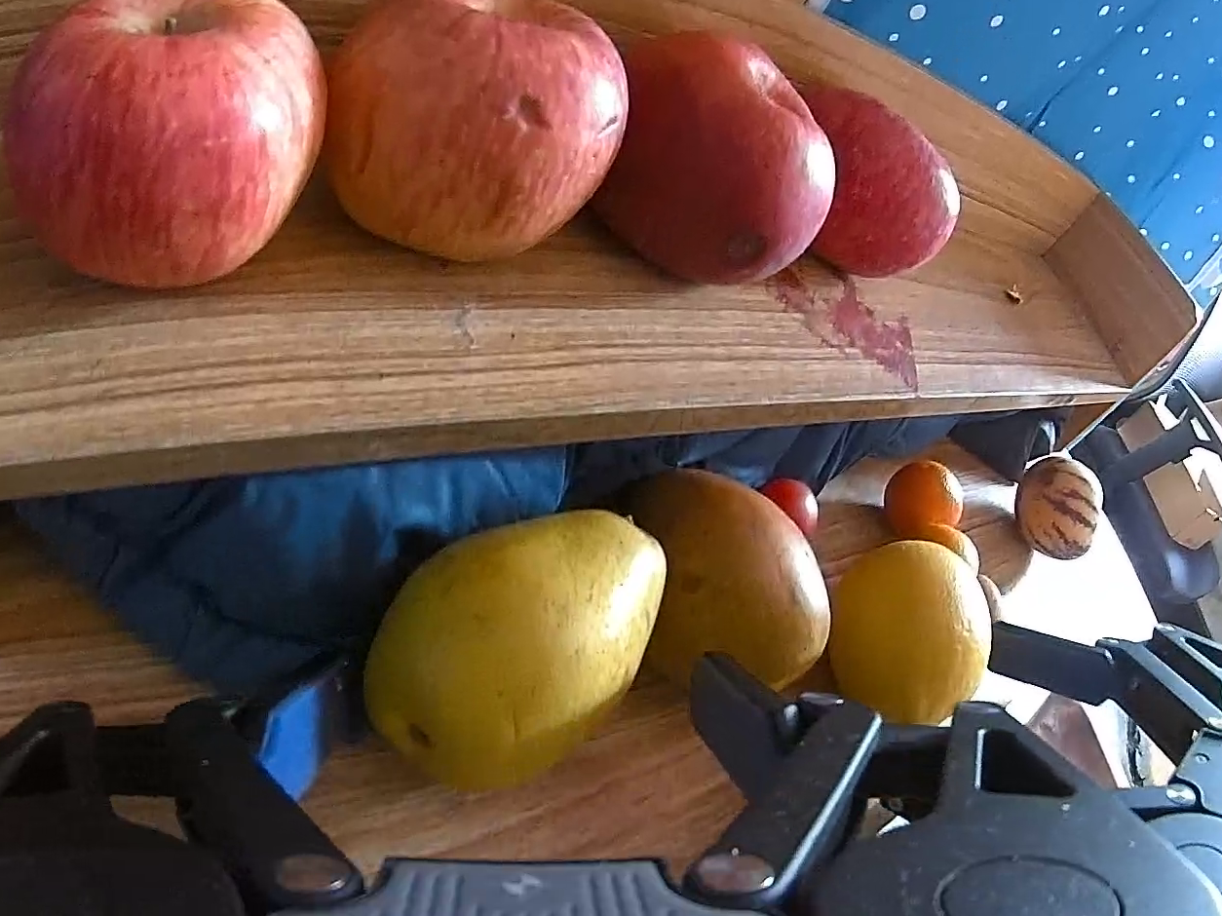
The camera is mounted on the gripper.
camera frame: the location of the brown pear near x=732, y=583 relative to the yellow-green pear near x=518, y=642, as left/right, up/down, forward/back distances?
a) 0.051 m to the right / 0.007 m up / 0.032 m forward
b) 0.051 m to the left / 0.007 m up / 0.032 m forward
a

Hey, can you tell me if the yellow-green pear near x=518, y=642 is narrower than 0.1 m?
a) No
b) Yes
b

